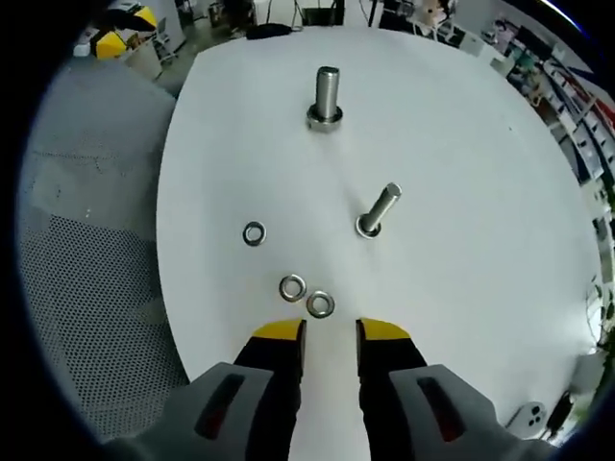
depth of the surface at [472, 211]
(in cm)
About 17.0 cm.

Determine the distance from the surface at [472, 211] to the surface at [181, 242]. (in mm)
About 281 mm.

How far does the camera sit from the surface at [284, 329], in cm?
About 8.7 cm.

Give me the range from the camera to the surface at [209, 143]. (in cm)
About 18.1 cm.

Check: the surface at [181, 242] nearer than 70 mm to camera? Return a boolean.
False

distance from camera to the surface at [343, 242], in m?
About 0.153 m.

